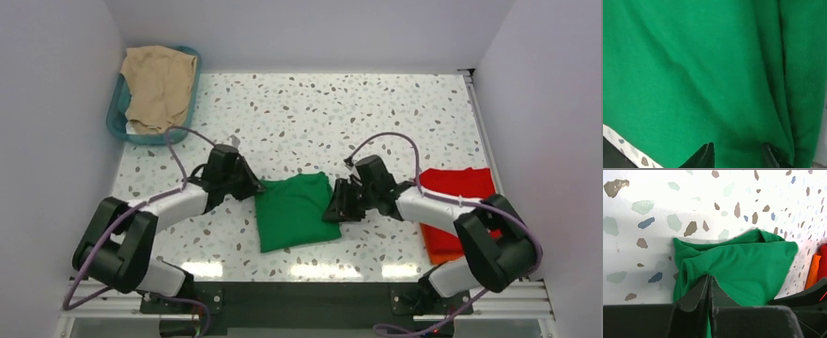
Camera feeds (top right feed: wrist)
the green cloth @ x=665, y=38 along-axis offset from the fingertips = 5 centimetres
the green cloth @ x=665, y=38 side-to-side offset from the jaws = 4 centimetres to the left
